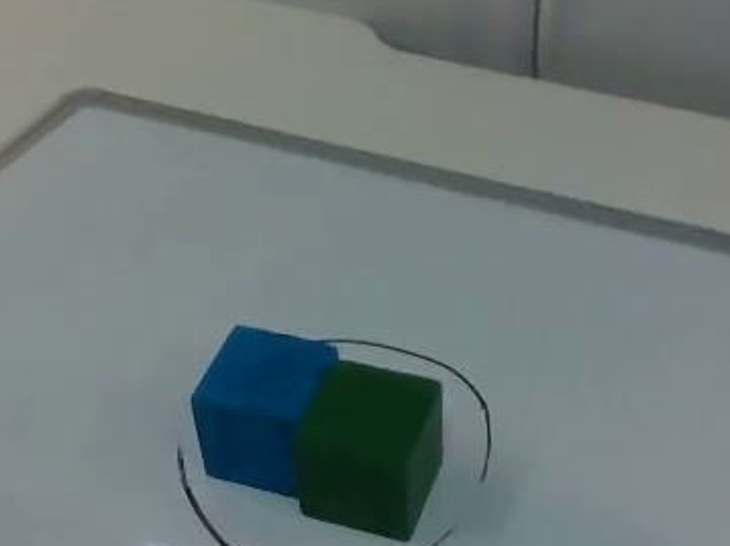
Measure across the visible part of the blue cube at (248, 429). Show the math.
Actual size ≈ 6.6 cm
Edges: (232, 481), (278, 335)
Apparent size = √((278 − 232)² + (481 − 335)²) = 153 px
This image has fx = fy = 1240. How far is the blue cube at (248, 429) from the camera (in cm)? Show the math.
Depth = focal length × actual size / apparent size = 1240 × 6.6 / 153 = 53.5 cm
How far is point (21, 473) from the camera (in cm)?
56.3
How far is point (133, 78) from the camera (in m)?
0.832
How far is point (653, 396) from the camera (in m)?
0.566
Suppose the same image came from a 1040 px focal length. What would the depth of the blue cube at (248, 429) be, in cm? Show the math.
Depth = focal length × actual size / apparent size = 1040 × 6.6 / 153 = 44.9 cm
